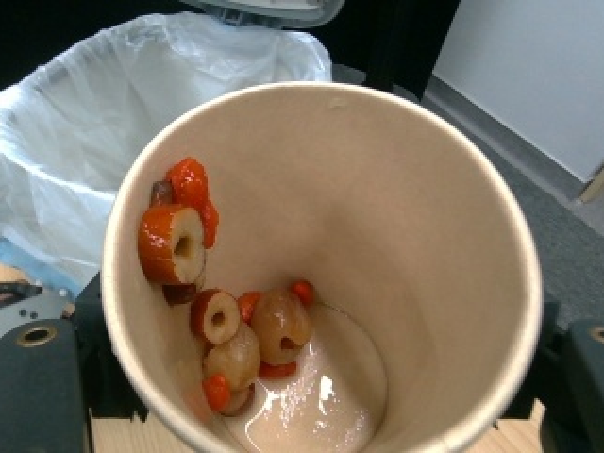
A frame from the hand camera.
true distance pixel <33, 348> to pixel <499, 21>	1.8 metres
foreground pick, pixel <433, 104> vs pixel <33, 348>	Pixel <33, 348>
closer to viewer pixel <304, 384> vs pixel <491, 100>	Pixel <304, 384>
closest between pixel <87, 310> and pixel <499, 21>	Pixel <87, 310>
